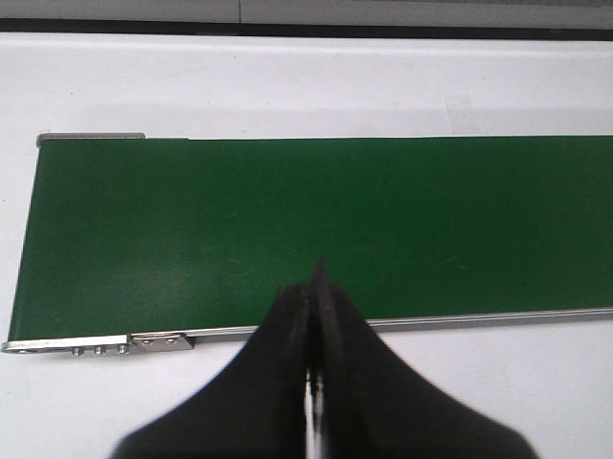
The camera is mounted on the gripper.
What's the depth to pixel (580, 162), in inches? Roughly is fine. Pixel (580, 162) has a depth from the camera of 16 inches.
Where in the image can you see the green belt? (316, 211)
